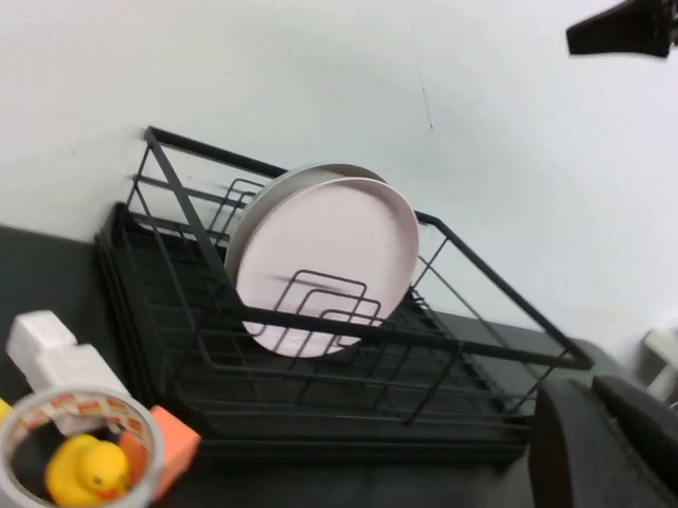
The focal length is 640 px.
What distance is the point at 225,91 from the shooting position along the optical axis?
0.653m

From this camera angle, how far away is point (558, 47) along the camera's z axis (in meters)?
0.789

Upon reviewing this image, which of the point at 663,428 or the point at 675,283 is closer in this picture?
the point at 663,428

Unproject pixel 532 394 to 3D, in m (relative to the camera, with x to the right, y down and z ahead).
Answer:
(0.237, 0.159, 0.774)

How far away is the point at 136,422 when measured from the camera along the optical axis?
0.413 m

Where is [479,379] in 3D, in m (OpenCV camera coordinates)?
(0.177, 0.144, 0.791)

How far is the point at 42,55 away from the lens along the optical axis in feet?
1.854

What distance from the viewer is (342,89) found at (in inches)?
27.82

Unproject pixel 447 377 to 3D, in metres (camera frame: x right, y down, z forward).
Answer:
(0.134, 0.137, 0.766)

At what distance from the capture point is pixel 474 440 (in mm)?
654

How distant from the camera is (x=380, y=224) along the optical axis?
620 millimetres

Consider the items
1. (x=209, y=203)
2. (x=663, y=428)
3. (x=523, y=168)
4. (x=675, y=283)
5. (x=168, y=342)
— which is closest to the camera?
(x=663, y=428)

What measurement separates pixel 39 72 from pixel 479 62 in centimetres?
47.3

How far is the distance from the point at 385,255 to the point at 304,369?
13.9cm

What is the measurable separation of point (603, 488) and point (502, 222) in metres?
0.889

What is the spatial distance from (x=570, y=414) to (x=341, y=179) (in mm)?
480

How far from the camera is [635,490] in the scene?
0.076 meters

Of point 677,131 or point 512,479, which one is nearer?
point 512,479

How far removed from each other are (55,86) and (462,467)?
521 mm

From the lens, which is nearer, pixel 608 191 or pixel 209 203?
pixel 209 203

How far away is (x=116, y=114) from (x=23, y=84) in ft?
0.271

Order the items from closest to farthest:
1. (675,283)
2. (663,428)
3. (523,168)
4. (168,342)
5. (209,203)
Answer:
(663,428) < (168,342) < (209,203) < (523,168) < (675,283)

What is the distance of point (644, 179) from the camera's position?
1.015m
